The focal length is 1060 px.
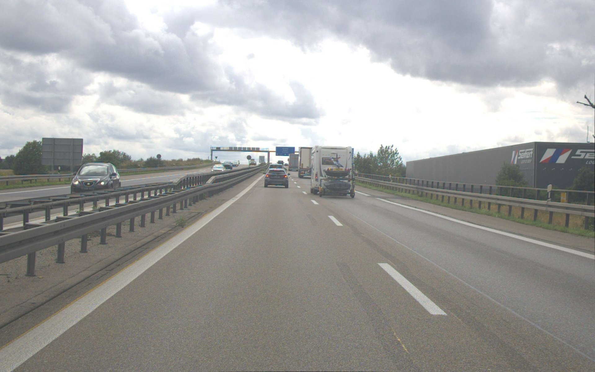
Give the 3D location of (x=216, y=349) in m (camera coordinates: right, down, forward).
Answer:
(-0.66, 1.40, 8.97)

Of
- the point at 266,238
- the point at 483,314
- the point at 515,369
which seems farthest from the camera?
the point at 266,238

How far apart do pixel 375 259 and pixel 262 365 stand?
32.0 feet

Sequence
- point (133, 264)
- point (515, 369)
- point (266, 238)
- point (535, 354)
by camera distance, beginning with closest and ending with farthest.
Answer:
point (515, 369) → point (535, 354) → point (133, 264) → point (266, 238)

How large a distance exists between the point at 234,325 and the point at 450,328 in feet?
6.81

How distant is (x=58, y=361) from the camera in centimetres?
832

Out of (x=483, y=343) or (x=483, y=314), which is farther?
(x=483, y=314)

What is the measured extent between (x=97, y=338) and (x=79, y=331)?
45 cm

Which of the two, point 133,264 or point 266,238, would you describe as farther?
point 266,238

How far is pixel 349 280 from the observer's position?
1455cm

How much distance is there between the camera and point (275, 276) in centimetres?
1482

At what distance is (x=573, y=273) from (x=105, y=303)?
24.7ft

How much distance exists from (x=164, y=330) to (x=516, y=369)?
134 inches

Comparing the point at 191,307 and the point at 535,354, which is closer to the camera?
the point at 535,354

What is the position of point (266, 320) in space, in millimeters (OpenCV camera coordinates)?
(-291, 1381, 10703)

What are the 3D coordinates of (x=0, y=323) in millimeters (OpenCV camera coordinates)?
(-2874, 1361, 10335)

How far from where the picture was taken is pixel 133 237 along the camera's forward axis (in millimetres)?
22228

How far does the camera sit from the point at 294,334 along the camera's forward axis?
383 inches

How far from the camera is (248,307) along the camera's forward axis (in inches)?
457

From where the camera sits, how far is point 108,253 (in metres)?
18.4

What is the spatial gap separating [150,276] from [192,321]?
428cm

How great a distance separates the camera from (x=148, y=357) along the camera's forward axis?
849 cm

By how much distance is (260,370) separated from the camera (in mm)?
7938
